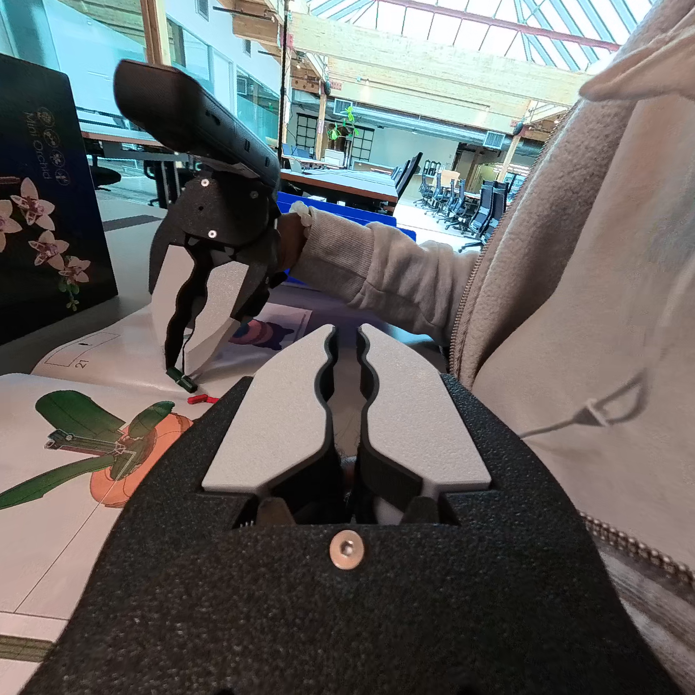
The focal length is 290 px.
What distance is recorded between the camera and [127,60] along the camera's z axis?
13.6cm

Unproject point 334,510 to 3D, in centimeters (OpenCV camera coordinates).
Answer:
(-0.7, 9.4, 16.8)

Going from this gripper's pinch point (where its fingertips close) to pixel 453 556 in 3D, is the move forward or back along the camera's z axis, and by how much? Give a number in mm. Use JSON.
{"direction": "back", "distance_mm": 96}

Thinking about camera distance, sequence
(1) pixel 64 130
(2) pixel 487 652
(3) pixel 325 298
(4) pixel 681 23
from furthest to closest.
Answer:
1. (3) pixel 325 298
2. (1) pixel 64 130
3. (4) pixel 681 23
4. (2) pixel 487 652

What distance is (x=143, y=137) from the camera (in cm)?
216.0

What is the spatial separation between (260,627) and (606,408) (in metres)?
0.173

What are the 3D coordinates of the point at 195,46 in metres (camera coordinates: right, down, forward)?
(-2.517, -4.982, 4.833)

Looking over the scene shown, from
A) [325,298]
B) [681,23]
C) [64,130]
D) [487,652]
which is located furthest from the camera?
[325,298]

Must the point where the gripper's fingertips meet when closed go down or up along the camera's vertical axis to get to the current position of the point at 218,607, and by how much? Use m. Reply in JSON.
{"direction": "down", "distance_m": 0.048}

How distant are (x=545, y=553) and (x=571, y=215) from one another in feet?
0.717

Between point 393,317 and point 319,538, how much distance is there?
29.1 centimetres

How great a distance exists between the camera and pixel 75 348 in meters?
0.233

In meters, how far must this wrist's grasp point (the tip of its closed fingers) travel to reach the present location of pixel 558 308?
0.149

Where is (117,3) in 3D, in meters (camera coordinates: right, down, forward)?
(-2.875, -4.306, 3.649)

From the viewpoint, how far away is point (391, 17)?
4959mm

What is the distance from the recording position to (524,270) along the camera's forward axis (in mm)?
214

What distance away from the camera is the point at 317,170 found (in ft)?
7.591

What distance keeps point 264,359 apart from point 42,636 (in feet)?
0.643

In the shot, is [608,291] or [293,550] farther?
[608,291]

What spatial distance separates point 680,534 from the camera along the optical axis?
0.107 meters

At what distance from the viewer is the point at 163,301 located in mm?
213

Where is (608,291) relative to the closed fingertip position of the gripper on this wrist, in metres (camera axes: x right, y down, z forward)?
(0.144, -0.022, 0.017)

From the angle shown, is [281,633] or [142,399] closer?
[281,633]

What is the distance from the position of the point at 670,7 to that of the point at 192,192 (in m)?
0.292

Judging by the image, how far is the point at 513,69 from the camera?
4938 millimetres

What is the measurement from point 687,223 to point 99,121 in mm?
6407

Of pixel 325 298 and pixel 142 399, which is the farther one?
pixel 325 298
